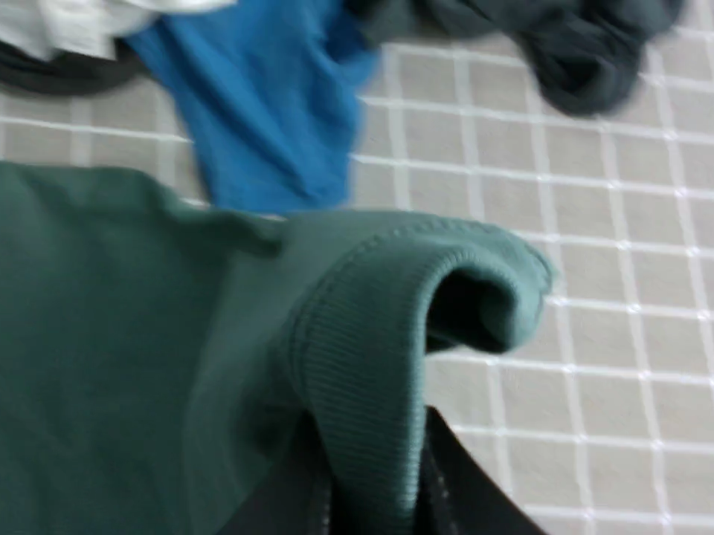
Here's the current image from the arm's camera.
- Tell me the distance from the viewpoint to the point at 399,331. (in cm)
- Approximately 9.1 cm.
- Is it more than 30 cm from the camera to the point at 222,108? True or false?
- True.
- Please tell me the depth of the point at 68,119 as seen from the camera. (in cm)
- Approximately 39.3 cm.
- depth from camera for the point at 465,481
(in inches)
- Approximately 3.4 in.
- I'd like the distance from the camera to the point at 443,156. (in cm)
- Approximately 42.9 cm.
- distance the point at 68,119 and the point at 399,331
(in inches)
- Approximately 14.2 in.
